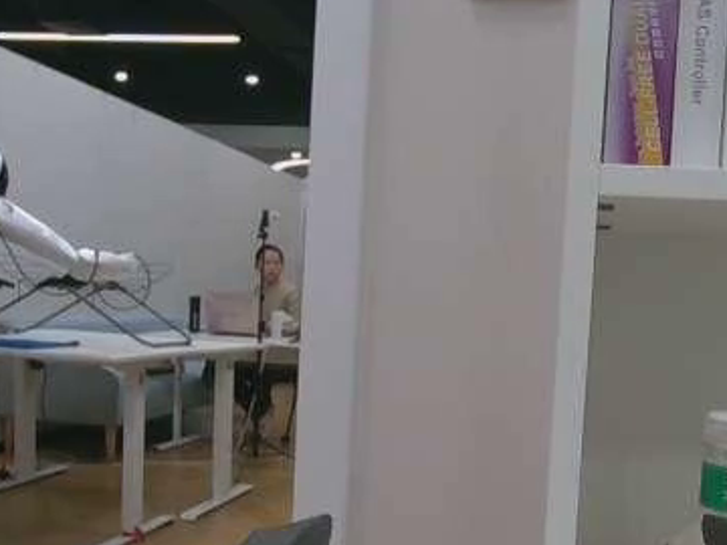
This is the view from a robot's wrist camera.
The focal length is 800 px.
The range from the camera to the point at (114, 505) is 3.6 m.
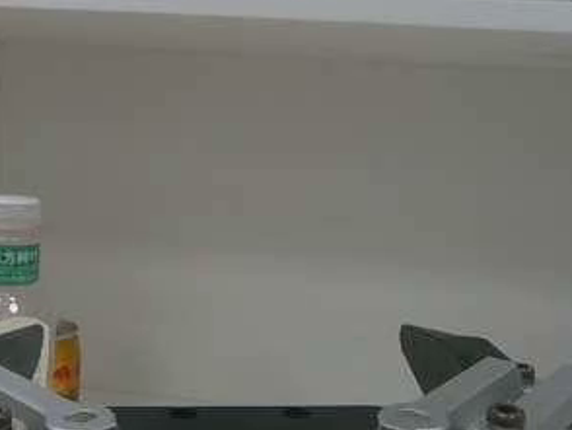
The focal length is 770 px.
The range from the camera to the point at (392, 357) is 0.7 m.
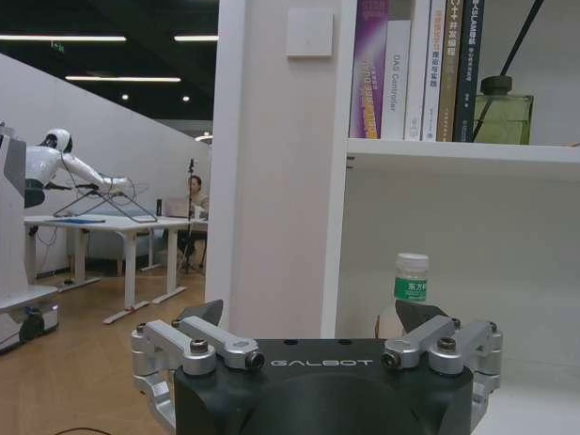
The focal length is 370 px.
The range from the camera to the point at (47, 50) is 6.5 m.
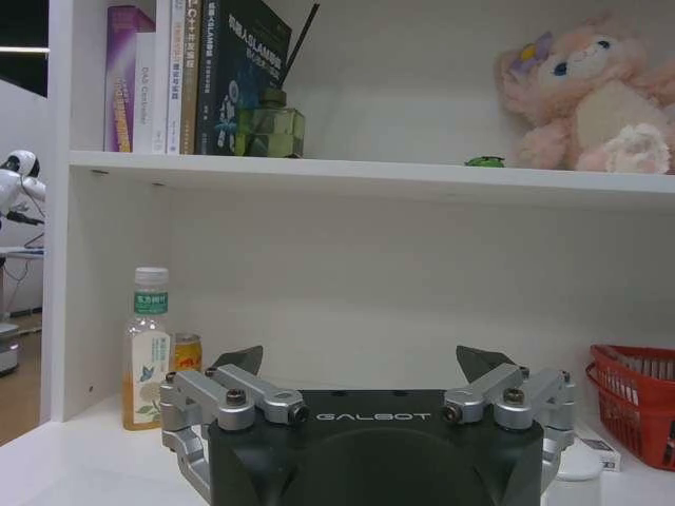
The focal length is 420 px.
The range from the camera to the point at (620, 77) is 0.5 m.
